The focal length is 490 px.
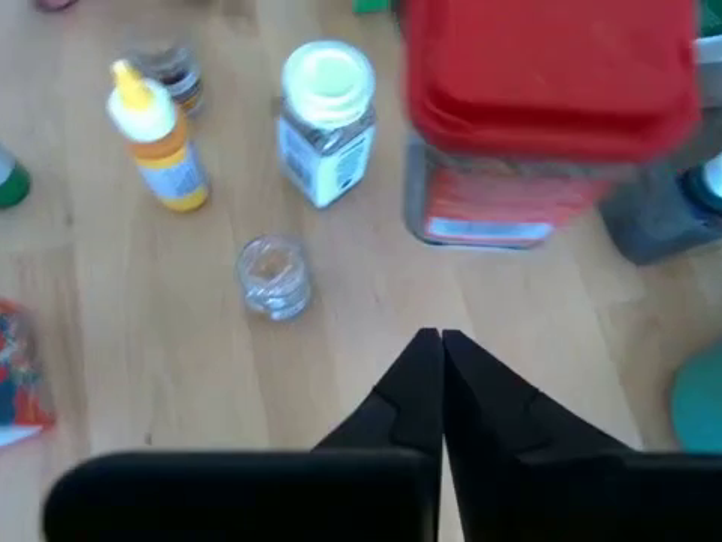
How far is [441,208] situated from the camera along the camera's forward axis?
10.6cm

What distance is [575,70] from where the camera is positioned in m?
0.073

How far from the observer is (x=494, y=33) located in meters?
0.076

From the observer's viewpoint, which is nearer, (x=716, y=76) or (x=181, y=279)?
(x=181, y=279)

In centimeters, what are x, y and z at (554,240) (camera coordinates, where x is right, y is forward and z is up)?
(14.4, 35.2, 2.3)

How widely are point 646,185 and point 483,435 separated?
30.1cm

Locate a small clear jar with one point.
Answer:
(276,279)

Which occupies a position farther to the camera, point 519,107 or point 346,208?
point 346,208

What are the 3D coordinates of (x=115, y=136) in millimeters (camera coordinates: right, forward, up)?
(-165, 340, 91)

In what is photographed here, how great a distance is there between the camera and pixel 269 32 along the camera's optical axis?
0.379 m

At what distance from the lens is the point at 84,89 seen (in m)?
0.348

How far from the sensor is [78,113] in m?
0.342

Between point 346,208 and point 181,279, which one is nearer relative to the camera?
point 181,279

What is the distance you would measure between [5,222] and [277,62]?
20.9 cm

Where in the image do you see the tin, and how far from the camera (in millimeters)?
(551, 122), 74 millimeters

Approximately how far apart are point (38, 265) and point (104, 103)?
12.0cm

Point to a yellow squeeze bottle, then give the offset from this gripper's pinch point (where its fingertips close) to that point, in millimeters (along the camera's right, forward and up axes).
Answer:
[160, 143], offset (-121, 147, 83)

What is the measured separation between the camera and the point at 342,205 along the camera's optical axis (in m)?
0.342

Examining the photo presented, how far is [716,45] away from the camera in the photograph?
0.354 metres

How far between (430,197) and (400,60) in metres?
0.322
